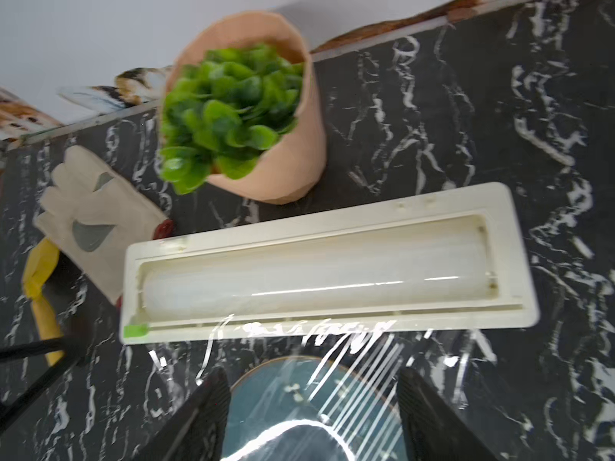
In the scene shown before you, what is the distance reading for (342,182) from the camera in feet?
1.00

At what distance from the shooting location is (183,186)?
0.628ft

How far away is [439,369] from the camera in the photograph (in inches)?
9.38

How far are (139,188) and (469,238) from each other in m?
0.43

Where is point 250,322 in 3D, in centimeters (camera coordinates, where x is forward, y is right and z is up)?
(24.3, -5.3, -8.1)

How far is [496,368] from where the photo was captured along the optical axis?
0.23 m

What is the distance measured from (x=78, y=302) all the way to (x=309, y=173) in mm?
396

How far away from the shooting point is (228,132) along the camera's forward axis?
176 mm

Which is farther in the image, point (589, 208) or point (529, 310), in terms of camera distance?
point (589, 208)

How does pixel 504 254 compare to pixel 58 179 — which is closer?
pixel 504 254

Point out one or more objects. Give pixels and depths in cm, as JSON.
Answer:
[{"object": "green slider", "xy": [135, 331], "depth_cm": 27.4}, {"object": "potted plant", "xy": [255, 119], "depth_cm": 18.1}, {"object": "cream dispenser box", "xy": [328, 271], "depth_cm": 22.2}, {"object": "beige glove", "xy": [92, 215], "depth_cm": 39.8}]

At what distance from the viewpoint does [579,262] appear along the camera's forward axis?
222 millimetres

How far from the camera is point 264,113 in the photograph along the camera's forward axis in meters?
0.18

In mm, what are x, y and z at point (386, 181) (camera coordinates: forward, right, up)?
(289, 89, 52)

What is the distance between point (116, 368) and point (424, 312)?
15.38 inches

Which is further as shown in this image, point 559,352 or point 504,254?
point 559,352

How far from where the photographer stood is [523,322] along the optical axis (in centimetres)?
17.0

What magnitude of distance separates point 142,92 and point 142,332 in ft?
1.22
